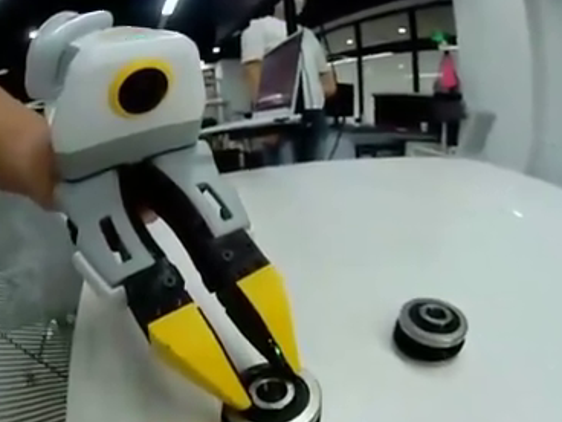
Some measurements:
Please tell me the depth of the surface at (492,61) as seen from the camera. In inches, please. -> 66.7 in.
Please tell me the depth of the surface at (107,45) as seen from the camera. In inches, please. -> 3.9 in.
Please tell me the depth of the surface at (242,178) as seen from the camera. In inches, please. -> 24.7 in.
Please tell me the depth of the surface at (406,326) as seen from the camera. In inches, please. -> 6.1 in.
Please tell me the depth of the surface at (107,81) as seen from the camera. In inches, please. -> 4.0 in.
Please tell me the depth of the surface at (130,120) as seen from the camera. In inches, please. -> 4.7 in.
